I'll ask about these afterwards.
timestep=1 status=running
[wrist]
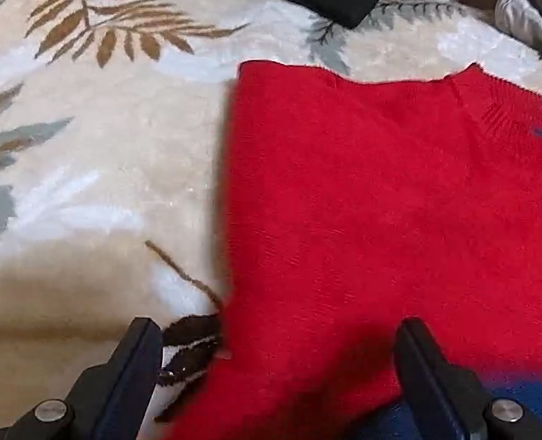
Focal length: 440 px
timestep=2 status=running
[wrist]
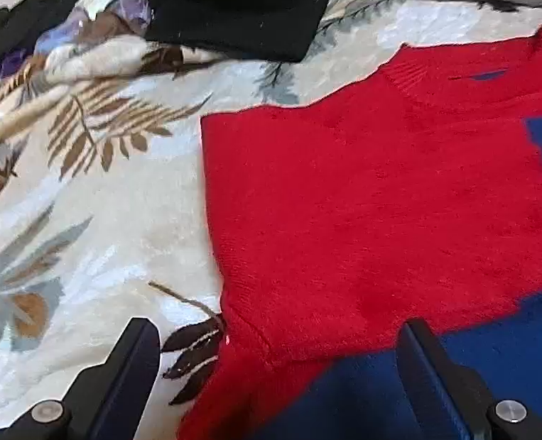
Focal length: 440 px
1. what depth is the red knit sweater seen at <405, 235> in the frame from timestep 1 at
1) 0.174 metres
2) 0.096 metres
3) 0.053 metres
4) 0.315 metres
1
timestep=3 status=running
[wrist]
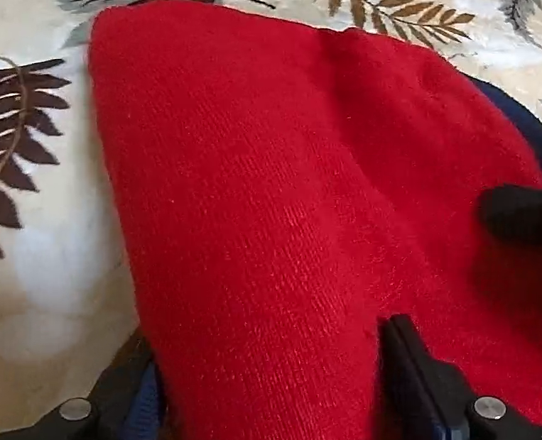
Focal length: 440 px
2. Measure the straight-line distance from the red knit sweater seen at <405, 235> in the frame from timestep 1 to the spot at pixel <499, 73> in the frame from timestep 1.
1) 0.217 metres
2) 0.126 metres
1
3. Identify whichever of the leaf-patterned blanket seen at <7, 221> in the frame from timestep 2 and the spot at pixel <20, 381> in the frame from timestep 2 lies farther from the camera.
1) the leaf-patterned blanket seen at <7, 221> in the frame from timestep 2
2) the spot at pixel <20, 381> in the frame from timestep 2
1
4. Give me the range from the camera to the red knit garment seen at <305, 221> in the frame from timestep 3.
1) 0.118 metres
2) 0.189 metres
1
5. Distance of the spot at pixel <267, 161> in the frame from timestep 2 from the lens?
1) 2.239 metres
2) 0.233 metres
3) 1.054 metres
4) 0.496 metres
2
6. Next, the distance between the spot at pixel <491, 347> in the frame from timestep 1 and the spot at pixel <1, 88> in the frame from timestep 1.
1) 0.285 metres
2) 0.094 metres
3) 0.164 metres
1
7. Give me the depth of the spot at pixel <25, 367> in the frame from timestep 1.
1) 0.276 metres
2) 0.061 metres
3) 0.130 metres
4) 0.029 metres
3
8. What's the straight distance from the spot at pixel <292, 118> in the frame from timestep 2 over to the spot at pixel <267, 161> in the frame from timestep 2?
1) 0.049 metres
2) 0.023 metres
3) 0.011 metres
1
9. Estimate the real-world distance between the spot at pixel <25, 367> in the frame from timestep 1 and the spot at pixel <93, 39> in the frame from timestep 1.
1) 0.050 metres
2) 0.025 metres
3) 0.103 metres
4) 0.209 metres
4
